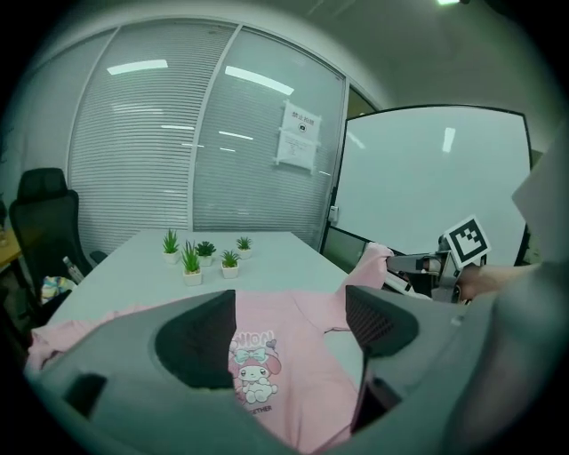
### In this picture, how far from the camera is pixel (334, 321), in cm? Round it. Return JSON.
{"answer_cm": 30}

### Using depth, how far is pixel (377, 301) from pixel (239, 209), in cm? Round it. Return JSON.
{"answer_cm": 92}

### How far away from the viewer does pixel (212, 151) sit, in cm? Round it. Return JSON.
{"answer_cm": 70}

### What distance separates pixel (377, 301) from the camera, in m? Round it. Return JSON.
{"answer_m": 0.06}

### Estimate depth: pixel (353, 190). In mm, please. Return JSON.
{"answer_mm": 886}

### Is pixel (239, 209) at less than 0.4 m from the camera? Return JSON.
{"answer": false}

